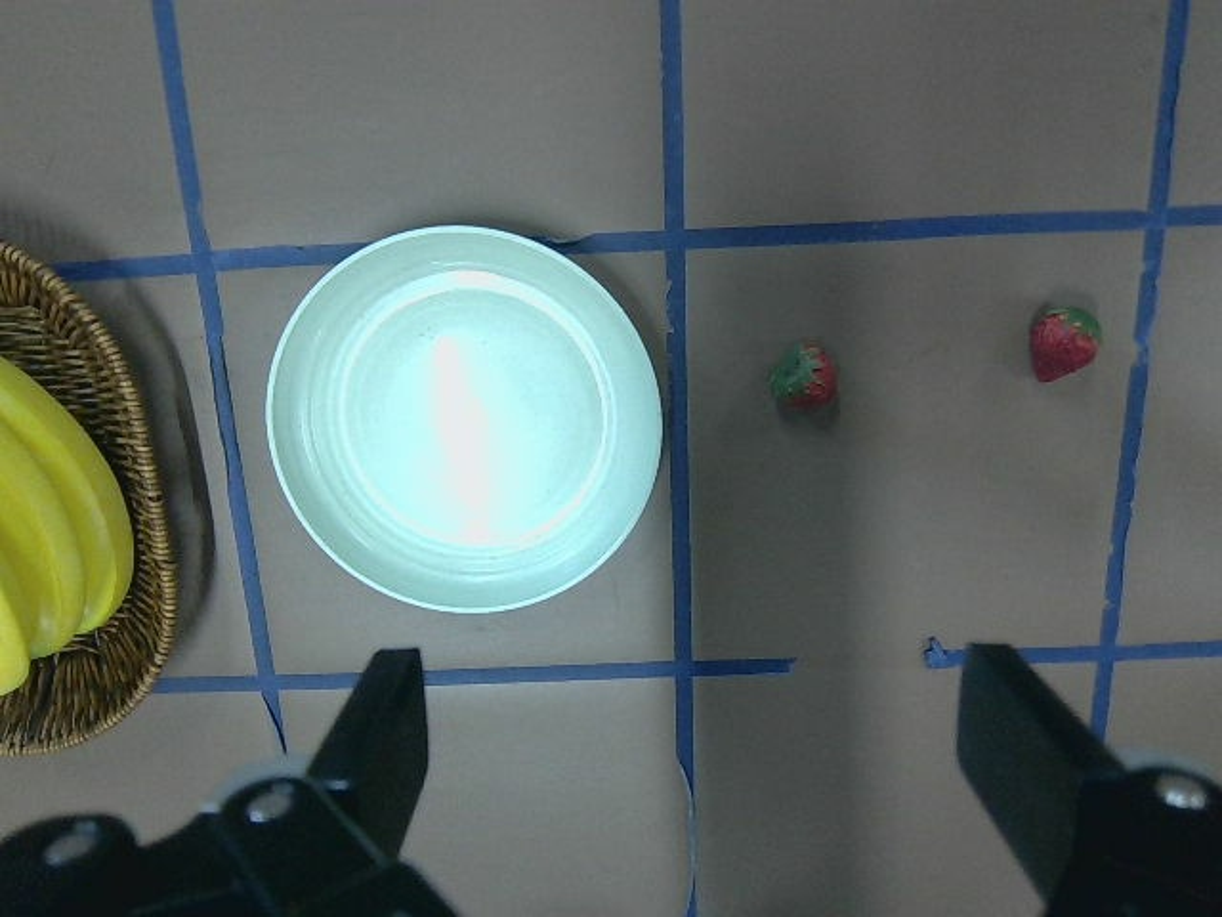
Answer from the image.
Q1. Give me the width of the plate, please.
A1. 0.198 m

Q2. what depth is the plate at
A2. 0.462 m

